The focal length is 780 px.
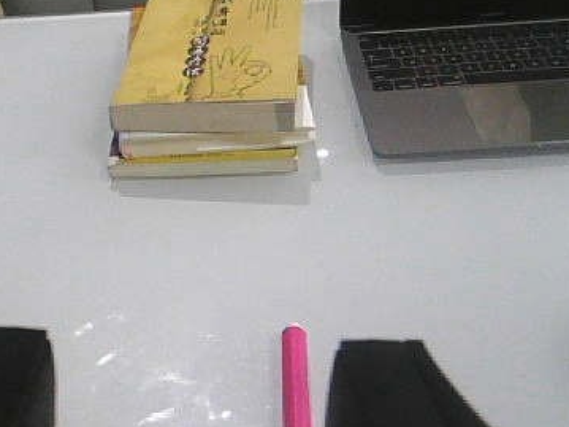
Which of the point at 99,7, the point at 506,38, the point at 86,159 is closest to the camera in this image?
the point at 86,159

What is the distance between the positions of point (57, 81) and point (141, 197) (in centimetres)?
20.3

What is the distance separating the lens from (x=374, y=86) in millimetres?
706

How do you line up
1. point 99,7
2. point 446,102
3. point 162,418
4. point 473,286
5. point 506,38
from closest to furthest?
point 162,418, point 473,286, point 446,102, point 506,38, point 99,7

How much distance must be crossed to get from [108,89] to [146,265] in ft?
0.801

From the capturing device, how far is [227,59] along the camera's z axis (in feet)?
2.078

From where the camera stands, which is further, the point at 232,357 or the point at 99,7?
the point at 99,7

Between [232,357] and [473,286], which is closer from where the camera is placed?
[232,357]

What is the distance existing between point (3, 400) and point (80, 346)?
41.7cm

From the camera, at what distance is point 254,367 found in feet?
1.582

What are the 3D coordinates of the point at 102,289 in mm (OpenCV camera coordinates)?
(-127, 53, 531)

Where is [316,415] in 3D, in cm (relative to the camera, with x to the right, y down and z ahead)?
(1.8, 11.6, 45.5)

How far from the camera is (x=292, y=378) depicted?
1.498ft

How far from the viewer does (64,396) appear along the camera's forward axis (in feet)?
1.522

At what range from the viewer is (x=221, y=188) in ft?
2.013

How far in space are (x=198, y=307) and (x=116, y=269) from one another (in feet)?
0.234

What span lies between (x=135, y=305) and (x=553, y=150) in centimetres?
35.4

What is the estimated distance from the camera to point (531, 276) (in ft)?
1.779

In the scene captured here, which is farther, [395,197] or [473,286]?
[395,197]

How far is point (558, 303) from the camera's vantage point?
1.719 feet

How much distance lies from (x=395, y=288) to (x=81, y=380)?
215 millimetres

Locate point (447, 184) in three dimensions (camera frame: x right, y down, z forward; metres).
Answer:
(0.124, -0.022, 0.615)

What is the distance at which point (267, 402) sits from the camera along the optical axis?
463 millimetres
